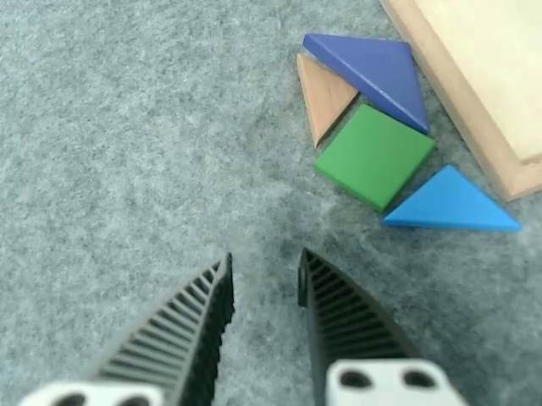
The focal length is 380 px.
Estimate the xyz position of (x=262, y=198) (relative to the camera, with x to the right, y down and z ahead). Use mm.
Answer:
(0, 0, 164)

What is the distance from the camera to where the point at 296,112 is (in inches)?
6.82

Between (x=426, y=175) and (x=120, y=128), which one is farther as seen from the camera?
(x=120, y=128)

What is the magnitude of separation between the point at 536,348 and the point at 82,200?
189mm

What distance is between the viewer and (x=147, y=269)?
0.548 feet

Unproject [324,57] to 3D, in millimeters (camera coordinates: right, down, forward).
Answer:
(26, -59, 162)

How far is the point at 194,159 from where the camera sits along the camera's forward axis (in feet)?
0.576

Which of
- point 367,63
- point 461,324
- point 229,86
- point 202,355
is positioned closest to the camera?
point 202,355

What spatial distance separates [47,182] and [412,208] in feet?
0.540

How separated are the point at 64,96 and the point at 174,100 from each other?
61 mm

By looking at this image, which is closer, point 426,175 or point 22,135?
point 426,175

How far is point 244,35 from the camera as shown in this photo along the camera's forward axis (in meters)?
0.192

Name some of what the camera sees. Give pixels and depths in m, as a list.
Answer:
- tan triangle [324, 93]: 0.165 m
- blue triangle [450, 203]: 0.136 m
- purple triangle [373, 70]: 0.157 m
- green square [374, 156]: 0.149 m

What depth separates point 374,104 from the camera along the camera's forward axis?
6.29 inches

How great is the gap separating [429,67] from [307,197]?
0.241ft

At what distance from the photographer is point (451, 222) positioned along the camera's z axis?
13.5 cm

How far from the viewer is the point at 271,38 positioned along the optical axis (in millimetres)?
188

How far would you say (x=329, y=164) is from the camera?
152mm
